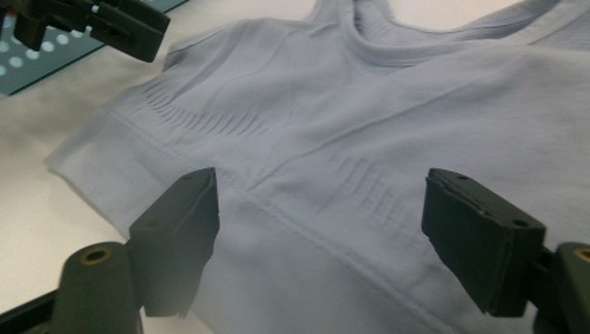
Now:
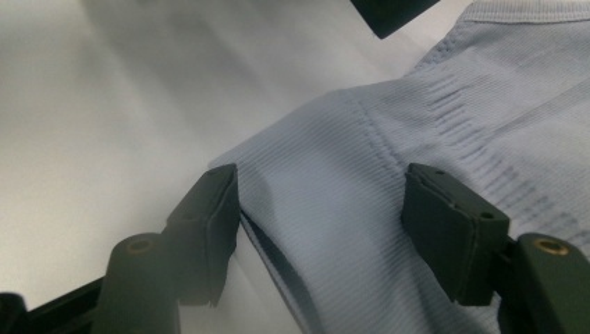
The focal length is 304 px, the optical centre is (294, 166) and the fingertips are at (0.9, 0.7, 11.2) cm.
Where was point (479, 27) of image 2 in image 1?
[173, 55]
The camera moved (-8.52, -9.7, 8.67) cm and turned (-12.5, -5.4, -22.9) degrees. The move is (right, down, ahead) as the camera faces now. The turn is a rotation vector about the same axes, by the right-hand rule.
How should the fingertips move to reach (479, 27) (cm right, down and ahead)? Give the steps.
Match in image 1: (173, 55)
Lens distortion: small
Corrected for the turn = (173, 55) rotated by (12.5, 5.4, 22.9) degrees = (262, -61)
Disparity in x = 262 - 479 = -217 px
Pixels from centre = 262 - 294 = -32 px
Depth = (focal length * move right - pixels from centre * move ahead) / disparity = (304 * (-8.52) - (-32) * 8.67) / (-217) = (-2590.08 - (-277.44)) / (-217) = -2312.64 / (-217) = 10.7 cm
Right of the camera = (x - centre x) * depth / focal length = (479 - 294) * 10.7 / 304 = 6.5 cm
Down from the camera = (y - centre y) * depth / focal length = (27 - 166) * 10.7 / 304 = -4.9 cm
From the fingertips = (right, down, depth) - fingertips = (6.5, -4.9, 10.7) - (0.9, 0.7, 11.2) = (5.6, -5.6, -0.5) cm
Is that point where the fingertips would close? no
